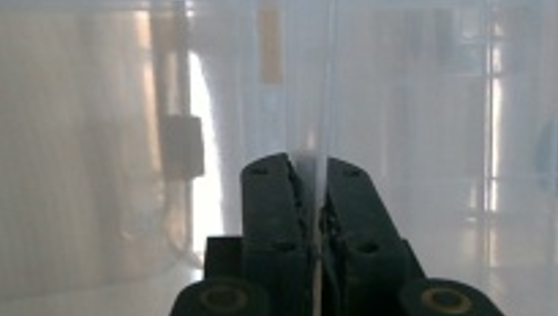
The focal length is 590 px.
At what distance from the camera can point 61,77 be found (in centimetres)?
21.3

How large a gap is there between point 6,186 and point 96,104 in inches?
1.77

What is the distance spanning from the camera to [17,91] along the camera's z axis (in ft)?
0.69

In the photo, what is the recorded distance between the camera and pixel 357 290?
80 mm

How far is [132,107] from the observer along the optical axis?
222 mm

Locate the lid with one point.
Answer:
(306, 172)

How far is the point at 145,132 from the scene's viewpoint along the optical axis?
0.737 feet

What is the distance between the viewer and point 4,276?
0.22 metres

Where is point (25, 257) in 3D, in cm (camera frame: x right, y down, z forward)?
(-9.7, 3.8, 22.1)

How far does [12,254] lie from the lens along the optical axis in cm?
22.0

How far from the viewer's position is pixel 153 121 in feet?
0.74

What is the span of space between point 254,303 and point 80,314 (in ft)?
0.60

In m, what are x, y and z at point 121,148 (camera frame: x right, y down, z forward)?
(-0.060, -0.004, 0.224)
